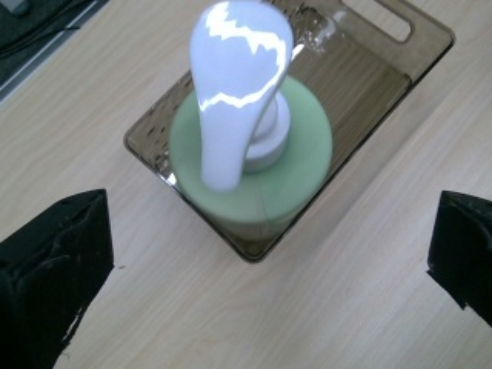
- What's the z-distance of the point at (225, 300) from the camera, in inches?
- About 12.8 inches from the camera.
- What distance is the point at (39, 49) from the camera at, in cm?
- About 109.8 centimetres.
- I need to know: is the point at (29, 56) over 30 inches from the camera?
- yes
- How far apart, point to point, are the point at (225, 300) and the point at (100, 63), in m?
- Somewhere around 0.300 metres.
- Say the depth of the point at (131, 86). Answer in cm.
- Its depth is about 37.6 centimetres.
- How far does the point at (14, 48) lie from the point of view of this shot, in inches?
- Estimated at 43.5 inches.
